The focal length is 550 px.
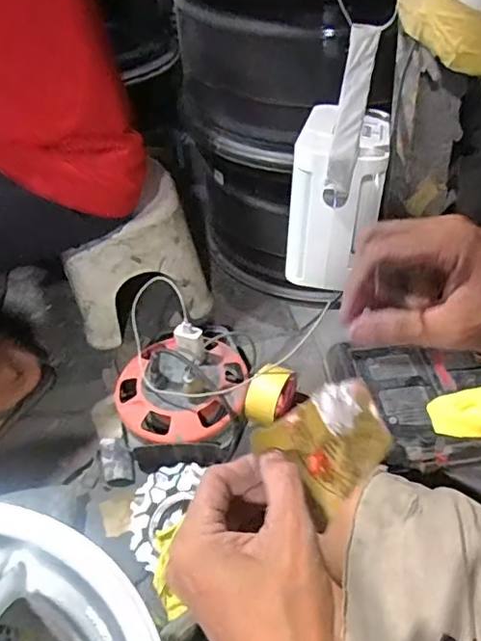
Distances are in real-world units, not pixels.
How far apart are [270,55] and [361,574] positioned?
0.685 meters

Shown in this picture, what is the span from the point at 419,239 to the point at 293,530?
178mm

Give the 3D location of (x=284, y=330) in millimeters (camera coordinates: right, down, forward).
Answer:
(86, 19, 1021)

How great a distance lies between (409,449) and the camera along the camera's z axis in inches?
24.38

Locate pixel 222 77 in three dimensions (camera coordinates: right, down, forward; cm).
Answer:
(-2.4, -36.5, 84.4)

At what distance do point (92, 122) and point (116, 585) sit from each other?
62.3 centimetres

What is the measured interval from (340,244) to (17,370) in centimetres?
60.2

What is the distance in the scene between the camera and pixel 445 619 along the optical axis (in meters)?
0.401

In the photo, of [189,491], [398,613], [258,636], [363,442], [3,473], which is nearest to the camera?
[258,636]

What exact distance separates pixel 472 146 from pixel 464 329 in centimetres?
110.5

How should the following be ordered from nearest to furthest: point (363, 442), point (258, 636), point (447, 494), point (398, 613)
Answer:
point (258, 636) → point (363, 442) → point (398, 613) → point (447, 494)

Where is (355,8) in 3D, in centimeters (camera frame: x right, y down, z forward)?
(14.8, -39.7, 69.7)

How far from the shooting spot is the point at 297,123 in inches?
32.45

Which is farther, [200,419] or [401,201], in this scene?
[200,419]

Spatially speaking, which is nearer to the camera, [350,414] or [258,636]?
[258,636]

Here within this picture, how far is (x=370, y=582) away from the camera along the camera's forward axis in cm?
46.8

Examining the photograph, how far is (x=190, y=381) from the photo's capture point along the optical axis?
790mm

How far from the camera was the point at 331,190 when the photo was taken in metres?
0.560

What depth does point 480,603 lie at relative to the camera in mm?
407

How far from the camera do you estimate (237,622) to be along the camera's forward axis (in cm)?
24.9

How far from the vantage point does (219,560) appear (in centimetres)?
26.4

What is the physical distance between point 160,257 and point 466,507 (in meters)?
0.642

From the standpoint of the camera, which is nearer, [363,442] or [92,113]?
[363,442]
